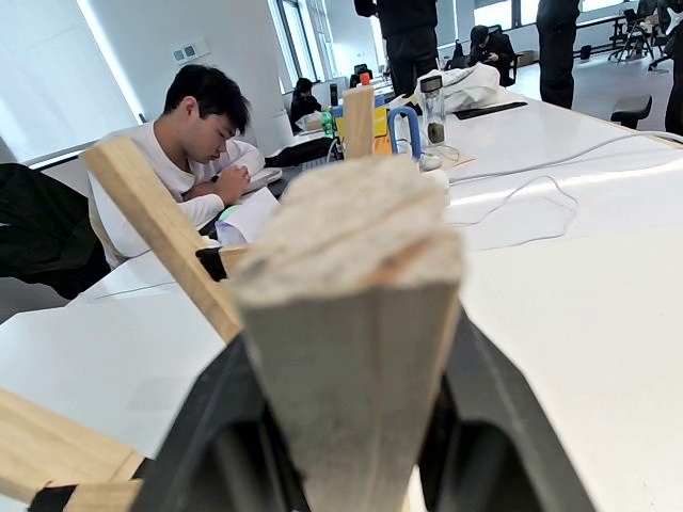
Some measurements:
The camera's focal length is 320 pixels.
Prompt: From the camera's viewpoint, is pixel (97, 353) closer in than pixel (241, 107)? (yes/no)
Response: yes

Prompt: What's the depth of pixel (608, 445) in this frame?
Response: 8.3 inches

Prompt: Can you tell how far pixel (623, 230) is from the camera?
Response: 16.0 inches

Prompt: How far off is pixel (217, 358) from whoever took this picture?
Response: 2.6 inches

